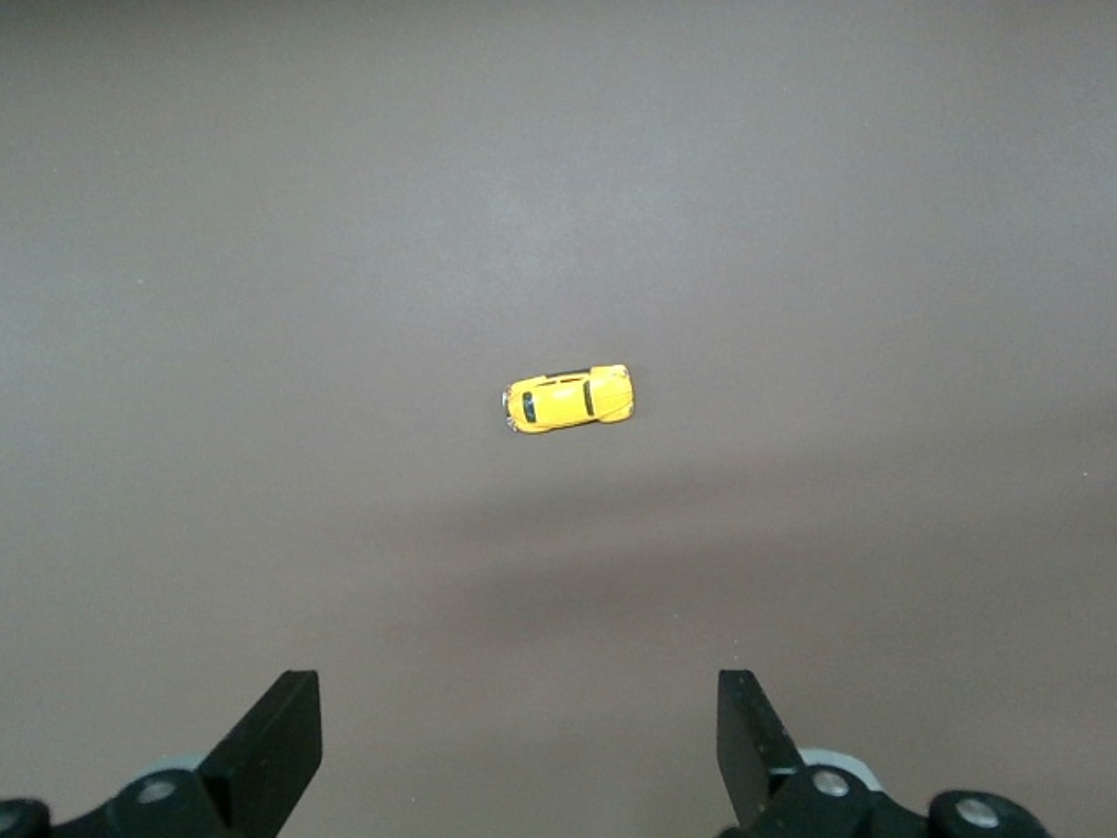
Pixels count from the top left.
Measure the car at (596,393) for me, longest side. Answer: Approx. 109 millimetres.
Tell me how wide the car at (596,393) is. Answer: Approx. 44 millimetres.
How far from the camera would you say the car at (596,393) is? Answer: Approx. 563 millimetres.
